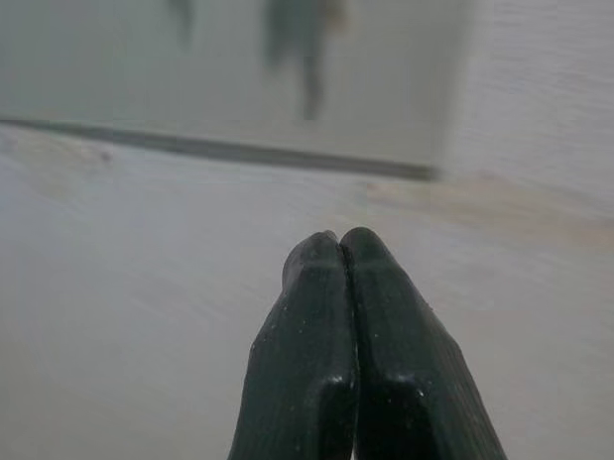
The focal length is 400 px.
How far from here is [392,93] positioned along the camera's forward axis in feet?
0.630

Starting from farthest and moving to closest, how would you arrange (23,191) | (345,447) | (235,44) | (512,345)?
(23,191), (512,345), (235,44), (345,447)

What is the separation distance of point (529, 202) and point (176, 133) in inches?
7.67

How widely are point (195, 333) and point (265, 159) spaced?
0.158 metres

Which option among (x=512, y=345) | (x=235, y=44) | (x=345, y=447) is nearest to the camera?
(x=345, y=447)

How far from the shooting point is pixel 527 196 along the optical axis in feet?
0.657

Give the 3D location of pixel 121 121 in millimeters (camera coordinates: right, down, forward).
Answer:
(-112, -66, 240)

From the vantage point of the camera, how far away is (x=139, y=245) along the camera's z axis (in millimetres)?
284

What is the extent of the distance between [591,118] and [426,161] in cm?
7.2

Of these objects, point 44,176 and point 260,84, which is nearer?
point 260,84

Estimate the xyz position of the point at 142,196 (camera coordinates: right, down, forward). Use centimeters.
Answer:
(-10.9, -2.2, 26.4)

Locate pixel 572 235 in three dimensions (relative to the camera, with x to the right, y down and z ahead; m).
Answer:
(0.133, 0.003, 0.203)

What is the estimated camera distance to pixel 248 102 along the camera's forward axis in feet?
0.697

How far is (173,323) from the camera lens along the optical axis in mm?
311

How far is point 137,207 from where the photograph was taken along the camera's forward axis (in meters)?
0.269

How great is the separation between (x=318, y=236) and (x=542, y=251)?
0.167 m

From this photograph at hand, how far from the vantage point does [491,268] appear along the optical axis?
0.222 m

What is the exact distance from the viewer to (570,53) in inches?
6.61

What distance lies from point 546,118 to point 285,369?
180 millimetres

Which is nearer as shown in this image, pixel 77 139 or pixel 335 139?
pixel 335 139

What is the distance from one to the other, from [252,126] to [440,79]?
0.323 ft

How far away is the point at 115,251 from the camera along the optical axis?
29.3cm

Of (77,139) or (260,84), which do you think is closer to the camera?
(260,84)
